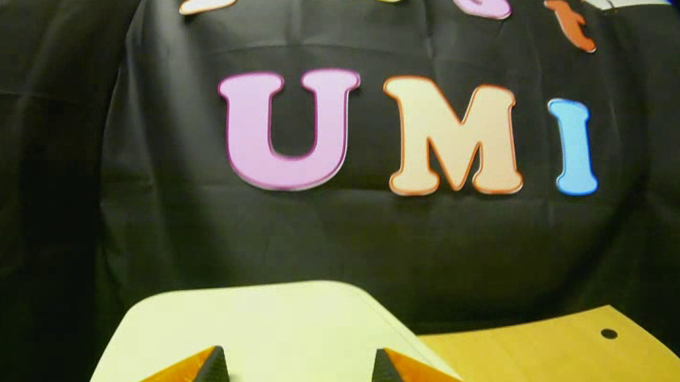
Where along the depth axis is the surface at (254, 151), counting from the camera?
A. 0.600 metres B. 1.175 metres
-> A
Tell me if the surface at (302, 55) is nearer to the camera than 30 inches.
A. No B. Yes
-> B
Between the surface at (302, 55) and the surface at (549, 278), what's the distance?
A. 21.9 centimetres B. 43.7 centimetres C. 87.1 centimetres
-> C
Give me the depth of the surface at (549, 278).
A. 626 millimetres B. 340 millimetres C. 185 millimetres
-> A
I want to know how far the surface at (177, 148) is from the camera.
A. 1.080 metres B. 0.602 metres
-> B
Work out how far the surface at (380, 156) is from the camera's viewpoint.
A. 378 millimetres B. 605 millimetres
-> B
